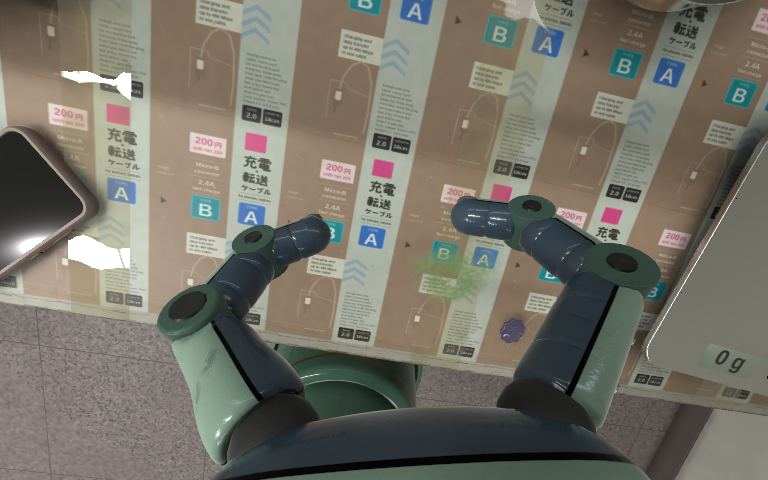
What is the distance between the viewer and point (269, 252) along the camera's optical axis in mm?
74

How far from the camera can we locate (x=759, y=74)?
22.4 cm

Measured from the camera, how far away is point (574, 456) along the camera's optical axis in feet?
0.09

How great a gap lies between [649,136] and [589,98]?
0.203ft

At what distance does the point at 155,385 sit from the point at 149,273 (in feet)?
3.93

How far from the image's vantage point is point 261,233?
0.08 metres

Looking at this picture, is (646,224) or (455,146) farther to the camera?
(646,224)

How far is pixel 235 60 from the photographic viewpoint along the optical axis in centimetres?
20.8

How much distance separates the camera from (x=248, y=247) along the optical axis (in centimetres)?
7.2

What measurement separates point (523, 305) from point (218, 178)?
0.937 ft

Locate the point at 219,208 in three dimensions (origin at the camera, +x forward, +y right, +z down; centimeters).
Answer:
(23.2, -13.4, -2.6)

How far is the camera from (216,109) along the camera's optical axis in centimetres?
21.5

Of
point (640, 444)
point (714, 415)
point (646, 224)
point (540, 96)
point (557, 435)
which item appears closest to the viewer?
point (557, 435)

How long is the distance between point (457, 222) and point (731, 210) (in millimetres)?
305

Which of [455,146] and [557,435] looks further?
[455,146]

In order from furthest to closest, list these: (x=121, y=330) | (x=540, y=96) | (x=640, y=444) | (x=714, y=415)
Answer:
(x=640, y=444) > (x=714, y=415) > (x=121, y=330) > (x=540, y=96)

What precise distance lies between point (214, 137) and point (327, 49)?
0.355 feet

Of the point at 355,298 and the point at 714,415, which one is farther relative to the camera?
the point at 714,415

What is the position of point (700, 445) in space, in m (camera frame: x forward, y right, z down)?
(1.126, 1.252, 0.813)

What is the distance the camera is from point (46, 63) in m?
0.20

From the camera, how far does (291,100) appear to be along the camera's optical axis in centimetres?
21.5

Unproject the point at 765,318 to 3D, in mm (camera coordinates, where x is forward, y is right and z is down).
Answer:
(257, 344, 71)

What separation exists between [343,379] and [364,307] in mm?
171
